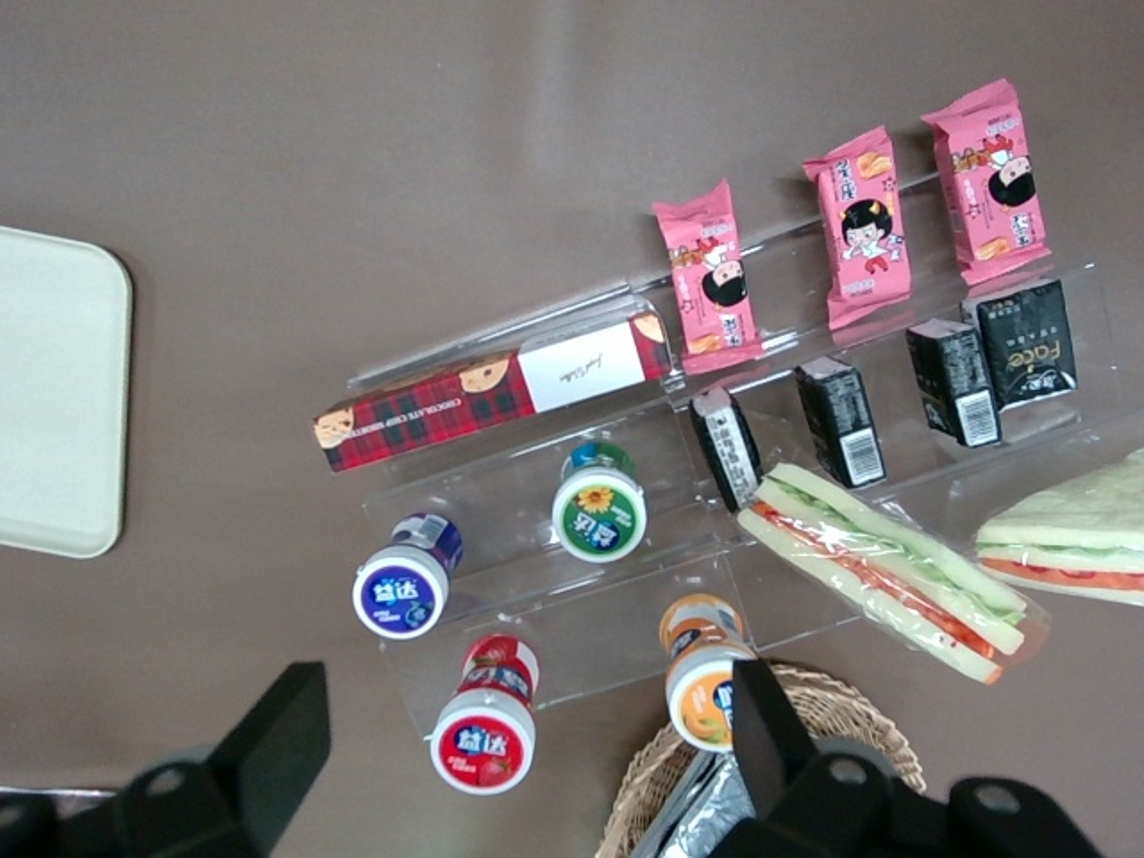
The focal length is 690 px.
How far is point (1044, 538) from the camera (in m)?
0.376
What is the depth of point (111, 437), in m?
0.570
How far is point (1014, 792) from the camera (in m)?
0.088
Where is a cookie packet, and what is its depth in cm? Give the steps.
Location: (855, 174)
Edge pixels: (845, 144), (873, 311)
Apparent span = √((873 - 845)² + (311 - 144)²) = 169 px
Physical span ≈ 11.3 cm
Depth = focal length · physical span / apparent span = 690 · 11.3 / 169 = 46.1 cm
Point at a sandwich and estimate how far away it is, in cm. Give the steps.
Location: (891, 571)
Edge pixels: (862, 610), (915, 528)
Apparent span = √((915 - 862)² + (610 - 528)²) = 98 px
Physical span ≈ 5.2 cm
Depth = focal length · physical span / apparent span = 690 · 5.2 / 98 = 36.6 cm
